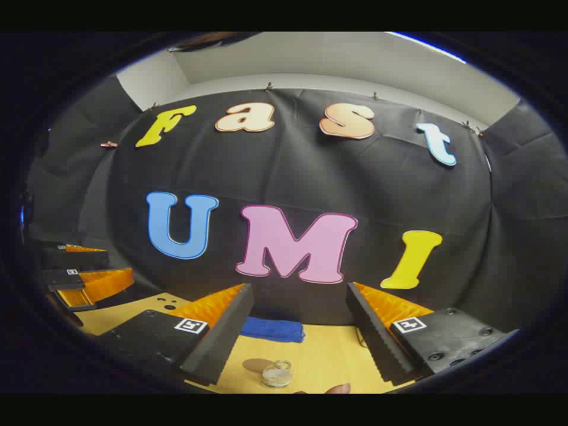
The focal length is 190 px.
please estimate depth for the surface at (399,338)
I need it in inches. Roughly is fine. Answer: 2 inches
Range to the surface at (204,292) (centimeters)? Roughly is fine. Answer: 58 centimeters
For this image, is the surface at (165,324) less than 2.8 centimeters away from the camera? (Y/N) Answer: N
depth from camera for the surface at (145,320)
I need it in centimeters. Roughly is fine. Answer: 6 centimeters
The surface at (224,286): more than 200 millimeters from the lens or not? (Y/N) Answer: Y
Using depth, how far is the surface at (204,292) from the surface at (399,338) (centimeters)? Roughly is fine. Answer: 66 centimeters
